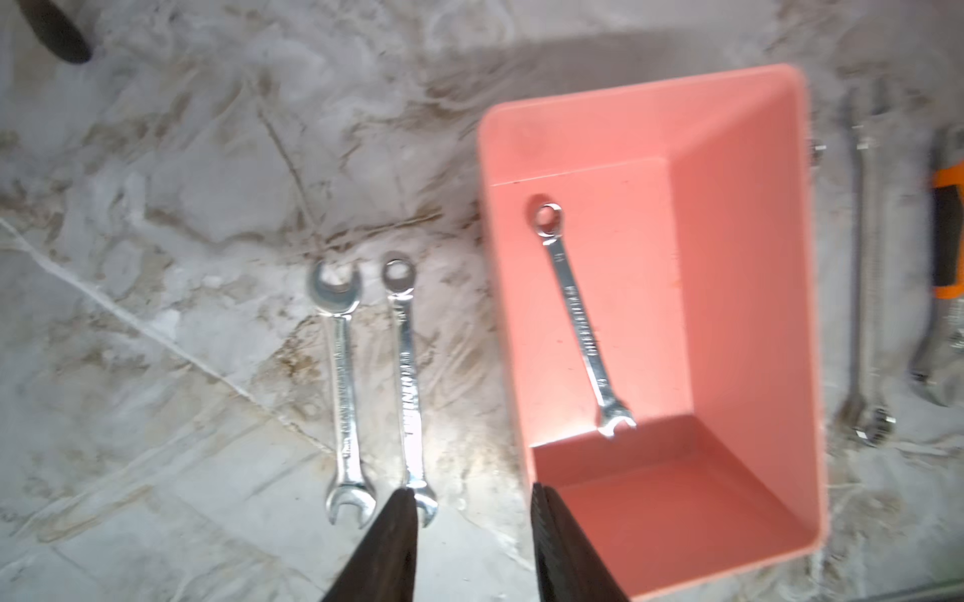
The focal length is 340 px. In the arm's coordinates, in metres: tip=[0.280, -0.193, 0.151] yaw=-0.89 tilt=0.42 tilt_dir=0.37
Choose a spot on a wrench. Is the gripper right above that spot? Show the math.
Wrench: at (614, 412)
Going straight down, the gripper lands at: (451, 374)
Gap right in the image ≈ 0.115 m
Gap up in the image ≈ -0.029 m
Image right, in the arm's axes = (cos(yaw), sin(yaw)) = (cos(-0.89), sin(-0.89)) = (0.629, -0.777)
Image up, in the arm's axes = (-sin(yaw), cos(yaw)) = (0.777, 0.629)
Move = gap right × image right + gap up × image up = 0.115 × (0.629, -0.777) + (-0.029) × (0.777, 0.629) = (0.050, -0.108) m
Goal = tip + move = (0.280, -0.193) + (0.050, -0.108) = (0.330, -0.301) m
Length of the move = √(0.050² + (-0.108)²) = 0.119 m
Lined up (within 0.02 m)? 0.119 ≥ 0.02, so no
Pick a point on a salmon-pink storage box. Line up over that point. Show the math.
Salmon-pink storage box: at (671, 166)
Going straight down, the gripper lands at: (451, 374)
Gap right in the image ≈ 0.152 m
Gap up in the image ≈ 0.133 m
Image right, in the arm's axes = (cos(yaw), sin(yaw)) = (cos(-0.89), sin(-0.89)) = (0.629, -0.777)
Image up, in the arm's axes = (-sin(yaw), cos(yaw)) = (0.777, 0.629)
Move = gap right × image right + gap up × image up = 0.152 × (0.629, -0.777) + 0.133 × (0.777, 0.629) = (0.199, -0.034) m
Goal = tip + move = (0.280, -0.193) + (0.199, -0.034) = (0.479, -0.227) m
Length of the move = √(0.199² + (-0.034)²) = 0.202 m
Already lined up (within 0.02 m)? 0.202 ≥ 0.02, so no
